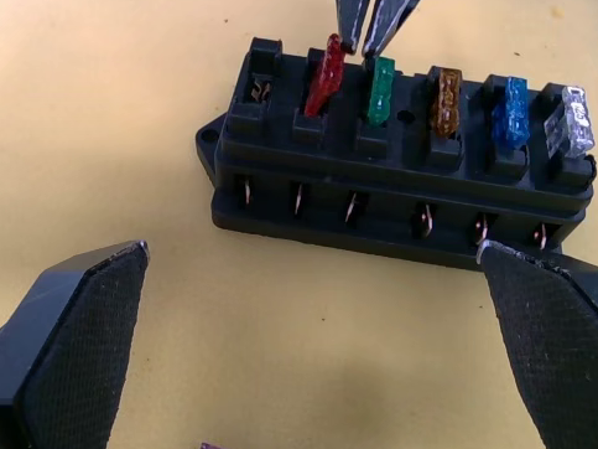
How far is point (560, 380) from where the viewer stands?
78 millimetres

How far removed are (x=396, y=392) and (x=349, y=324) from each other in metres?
0.020

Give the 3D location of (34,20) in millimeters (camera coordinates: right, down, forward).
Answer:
(-99, -76, 175)

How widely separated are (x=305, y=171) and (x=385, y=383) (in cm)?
5.6

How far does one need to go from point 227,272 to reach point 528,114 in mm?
87

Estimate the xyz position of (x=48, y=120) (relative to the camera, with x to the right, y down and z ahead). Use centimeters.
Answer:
(-8.1, -3.3, 15.3)

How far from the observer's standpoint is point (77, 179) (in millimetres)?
143

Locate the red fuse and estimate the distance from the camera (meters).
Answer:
(327, 76), 0.122 meters

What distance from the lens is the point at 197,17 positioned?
0.181 metres

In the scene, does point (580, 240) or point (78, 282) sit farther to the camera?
point (580, 240)

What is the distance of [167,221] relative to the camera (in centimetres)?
13.9

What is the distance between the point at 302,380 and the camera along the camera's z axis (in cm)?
11.9

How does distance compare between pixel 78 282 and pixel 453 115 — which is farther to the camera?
pixel 453 115

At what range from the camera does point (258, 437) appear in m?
0.112

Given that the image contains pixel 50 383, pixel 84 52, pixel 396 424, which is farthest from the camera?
pixel 84 52

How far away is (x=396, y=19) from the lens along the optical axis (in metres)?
0.102

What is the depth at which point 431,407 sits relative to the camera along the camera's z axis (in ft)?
0.381

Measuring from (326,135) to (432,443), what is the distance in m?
0.076
